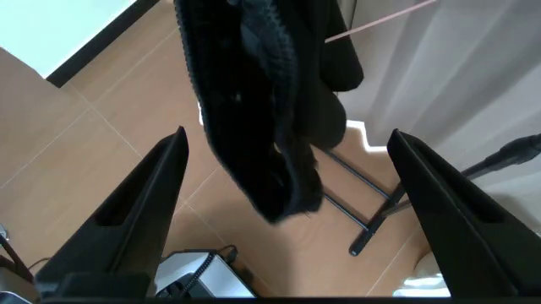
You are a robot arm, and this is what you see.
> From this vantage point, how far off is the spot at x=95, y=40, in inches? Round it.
Its depth is about 61 in.
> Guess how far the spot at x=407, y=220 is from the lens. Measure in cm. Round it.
114 cm from the camera.
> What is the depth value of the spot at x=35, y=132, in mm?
I'd estimate 1466 mm.
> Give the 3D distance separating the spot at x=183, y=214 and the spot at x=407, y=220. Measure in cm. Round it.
I get 96 cm.
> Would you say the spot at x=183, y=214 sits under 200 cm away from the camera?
Yes
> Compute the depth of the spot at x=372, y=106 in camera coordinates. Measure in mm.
About 1101 mm.
